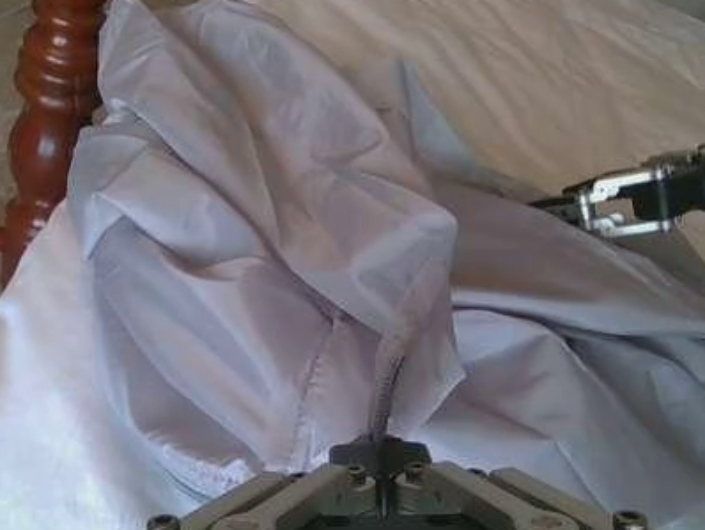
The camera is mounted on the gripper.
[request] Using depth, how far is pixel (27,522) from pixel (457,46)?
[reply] 28.8 in
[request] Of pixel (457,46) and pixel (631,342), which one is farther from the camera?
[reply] pixel (457,46)
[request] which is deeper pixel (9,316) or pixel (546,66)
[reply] pixel (546,66)
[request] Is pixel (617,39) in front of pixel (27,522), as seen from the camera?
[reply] nope
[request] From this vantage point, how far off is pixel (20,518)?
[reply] 10.3 in
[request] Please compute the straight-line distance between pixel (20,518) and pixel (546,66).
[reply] 33.4 in
